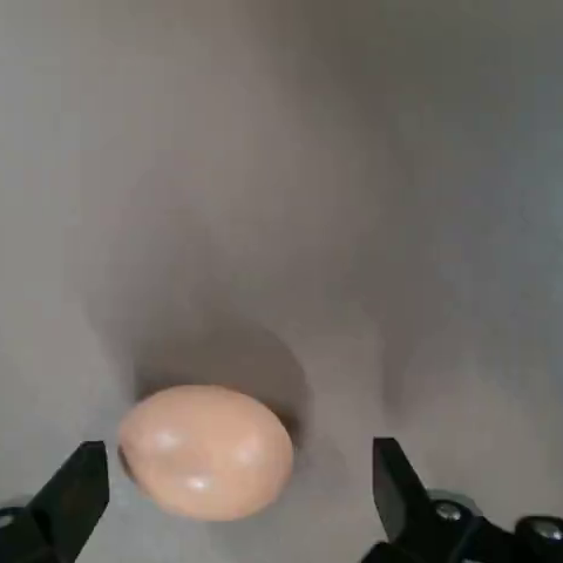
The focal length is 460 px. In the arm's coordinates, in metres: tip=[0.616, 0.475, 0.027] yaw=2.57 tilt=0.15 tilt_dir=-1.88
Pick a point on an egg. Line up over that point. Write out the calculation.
Egg: pixel (205, 448)
Going straight down, the gripper lands at: (244, 442)
Error right in the image ≈ -0.011 m
Error up in the image ≈ 0.002 m
Image right, in the arm's axes = (cos(yaw), sin(yaw)) = (cos(2.57), sin(2.57)) = (-0.841, 0.541)
Image up, in the arm's axes = (-sin(yaw), cos(yaw)) = (-0.541, -0.841)
Move = error right × image right + error up × image up = -0.011 × (-0.841, 0.541) + 0.002 × (-0.541, -0.841) = (0.008, -0.008) m
New position = tip + move = (0.616, 0.475) + (0.008, -0.008) = (0.624, 0.467) m
Distance to move = √(0.008² + (-0.008)²) = 0.011 m
Lined up before the move (within 0.02 m)? 0.011 < 0.02, so yes
